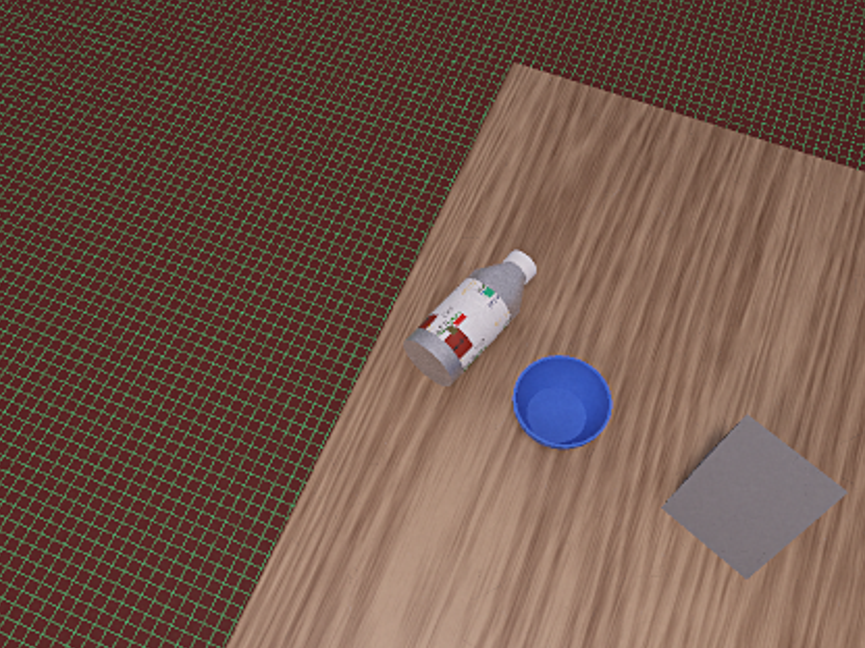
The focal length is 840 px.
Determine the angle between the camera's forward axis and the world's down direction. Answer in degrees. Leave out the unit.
27
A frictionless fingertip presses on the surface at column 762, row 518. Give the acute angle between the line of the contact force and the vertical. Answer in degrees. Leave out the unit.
62
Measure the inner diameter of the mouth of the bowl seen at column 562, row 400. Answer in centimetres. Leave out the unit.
8
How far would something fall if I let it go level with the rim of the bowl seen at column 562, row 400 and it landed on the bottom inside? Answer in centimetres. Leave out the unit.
3
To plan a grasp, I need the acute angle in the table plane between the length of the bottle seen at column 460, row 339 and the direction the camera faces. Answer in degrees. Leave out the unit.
39
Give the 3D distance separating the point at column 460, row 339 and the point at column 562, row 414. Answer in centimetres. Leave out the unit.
11
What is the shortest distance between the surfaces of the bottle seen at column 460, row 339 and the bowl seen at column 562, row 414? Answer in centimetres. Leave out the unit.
4
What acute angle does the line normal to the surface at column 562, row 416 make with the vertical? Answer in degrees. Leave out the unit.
0
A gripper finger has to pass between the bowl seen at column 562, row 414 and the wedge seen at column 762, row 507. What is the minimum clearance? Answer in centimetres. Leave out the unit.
8
